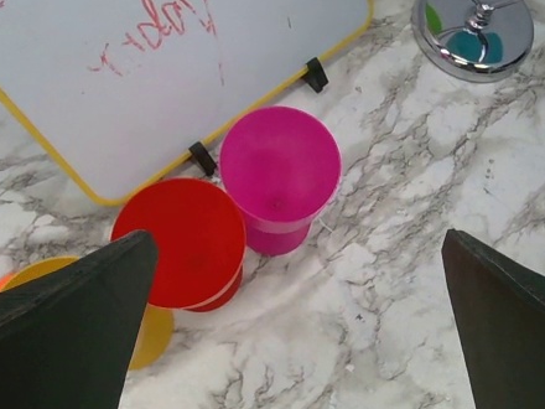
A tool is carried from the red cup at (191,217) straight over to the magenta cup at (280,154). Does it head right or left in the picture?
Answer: right
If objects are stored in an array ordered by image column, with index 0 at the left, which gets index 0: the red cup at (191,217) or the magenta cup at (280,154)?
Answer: the red cup
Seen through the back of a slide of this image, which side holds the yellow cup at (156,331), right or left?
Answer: right
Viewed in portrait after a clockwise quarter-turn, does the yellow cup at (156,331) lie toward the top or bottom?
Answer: top
